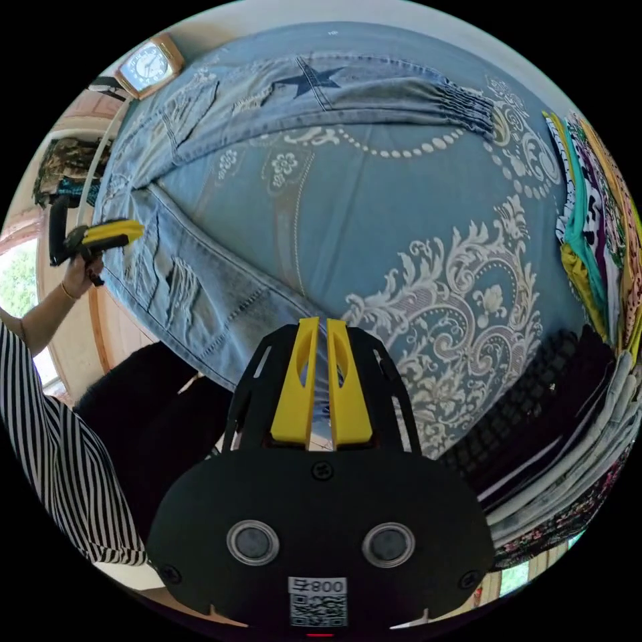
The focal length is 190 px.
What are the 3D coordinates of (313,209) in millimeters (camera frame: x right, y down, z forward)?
(-9, -151, 215)

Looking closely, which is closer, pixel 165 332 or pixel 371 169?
pixel 371 169

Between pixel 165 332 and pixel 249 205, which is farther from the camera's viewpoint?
pixel 165 332

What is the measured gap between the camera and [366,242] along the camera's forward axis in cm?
21.5

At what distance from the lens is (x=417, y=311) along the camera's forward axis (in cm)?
22.7

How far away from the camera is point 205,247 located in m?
0.255

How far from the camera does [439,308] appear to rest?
21.8cm

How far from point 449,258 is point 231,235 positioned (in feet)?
1.015

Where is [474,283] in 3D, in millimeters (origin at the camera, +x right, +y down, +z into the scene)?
(205, -57, 195)

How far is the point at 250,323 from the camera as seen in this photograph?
0.888 feet

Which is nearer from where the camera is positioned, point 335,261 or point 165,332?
point 335,261

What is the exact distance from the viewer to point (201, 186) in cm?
23.0

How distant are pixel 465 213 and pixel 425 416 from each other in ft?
1.039

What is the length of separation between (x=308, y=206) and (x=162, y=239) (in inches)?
11.83

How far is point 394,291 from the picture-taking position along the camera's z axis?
0.226m

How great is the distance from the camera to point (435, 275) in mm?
207

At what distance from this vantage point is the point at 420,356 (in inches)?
9.59

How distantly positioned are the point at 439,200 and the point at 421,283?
11.3cm

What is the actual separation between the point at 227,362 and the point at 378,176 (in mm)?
361

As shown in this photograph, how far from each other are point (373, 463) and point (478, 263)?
0.268 m

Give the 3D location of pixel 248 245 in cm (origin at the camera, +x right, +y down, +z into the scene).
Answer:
(-10.6, -11.8, 24.9)
